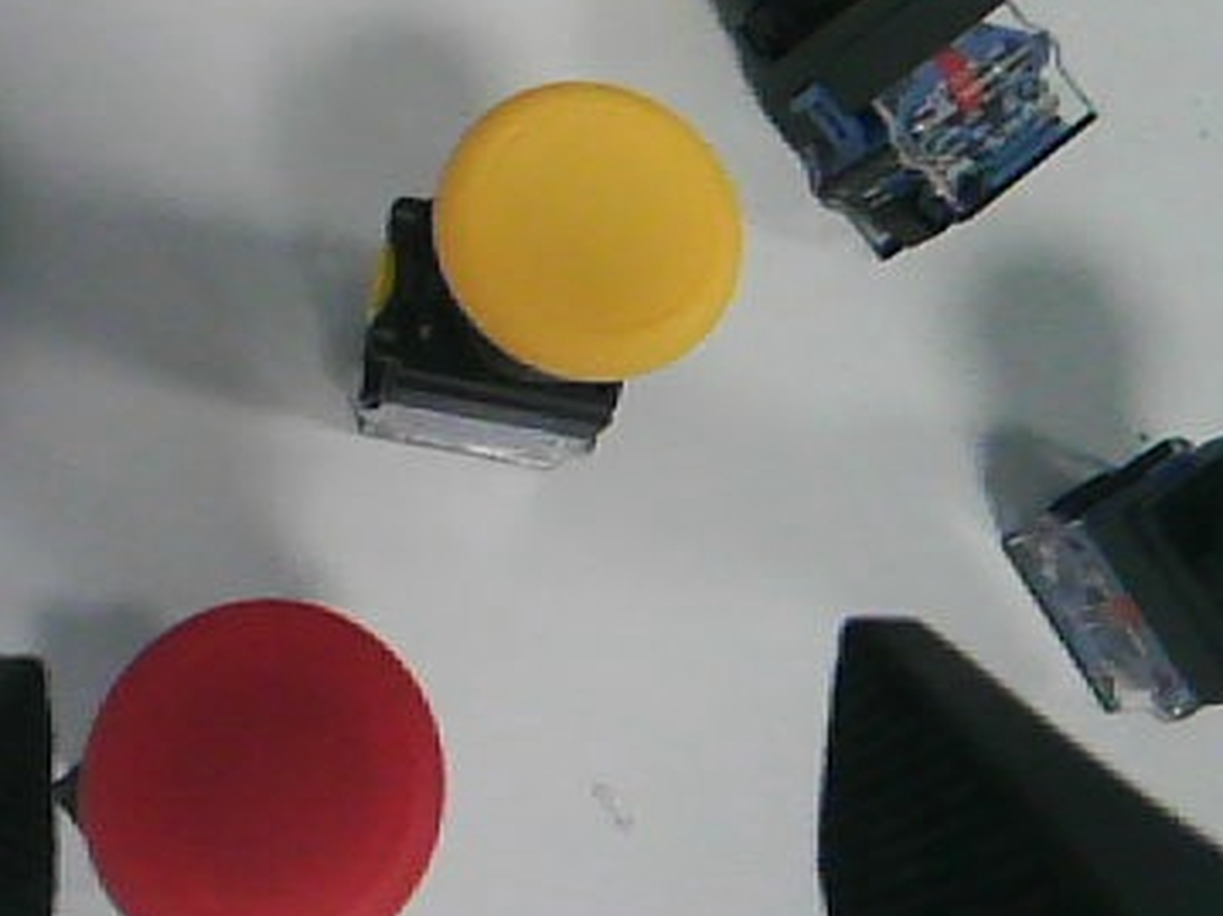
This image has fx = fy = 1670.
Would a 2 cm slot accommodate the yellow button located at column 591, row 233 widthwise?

Nope.

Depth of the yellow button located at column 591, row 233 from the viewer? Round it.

Maybe 20 cm.

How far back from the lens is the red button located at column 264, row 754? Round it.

That's 18 cm.

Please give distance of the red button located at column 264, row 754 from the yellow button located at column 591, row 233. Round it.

Looks like 7 cm.

